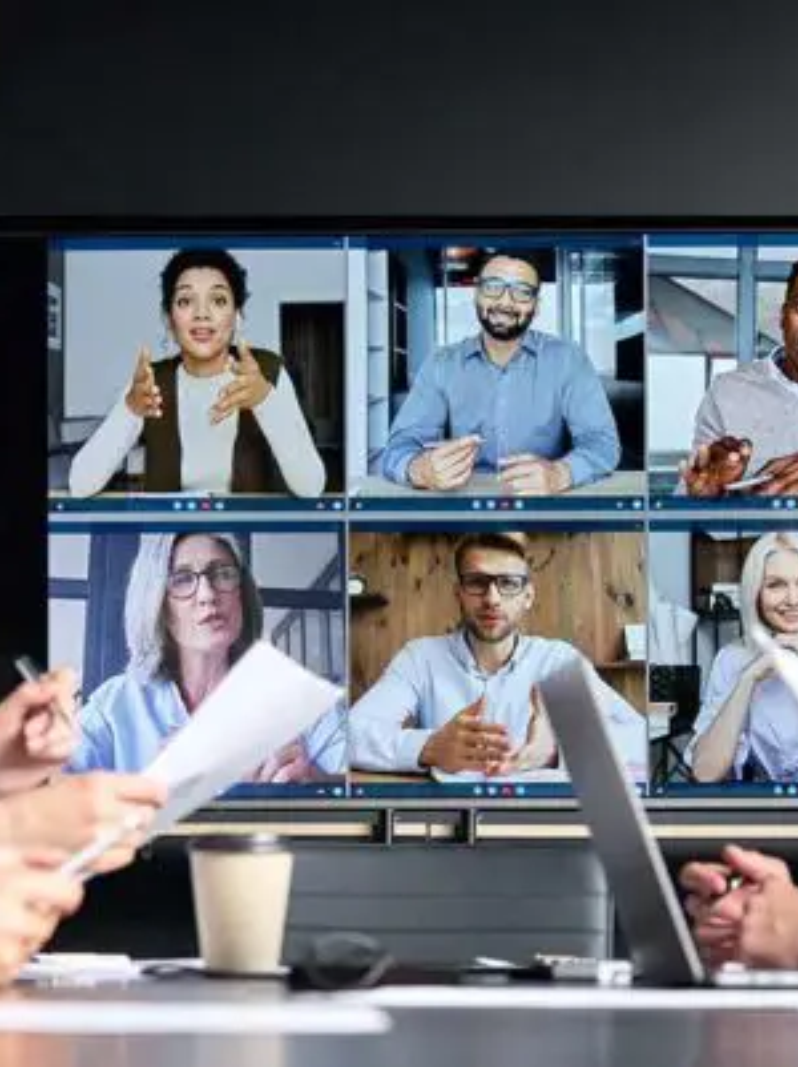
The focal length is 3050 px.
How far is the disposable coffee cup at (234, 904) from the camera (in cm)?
280.7
